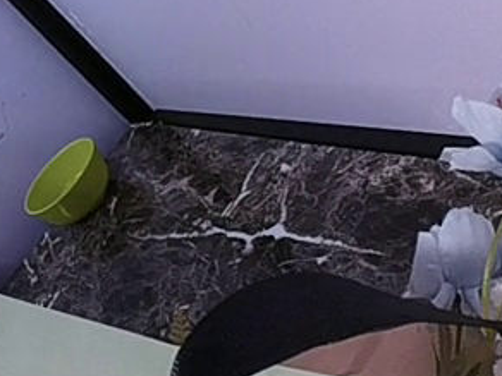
Question: the lime-green bowl broader than 200 millimetres
Return a boolean.
Answer: false

Question: Let me know the depth of the lime-green bowl. [millimetres]
Answer: 645 millimetres

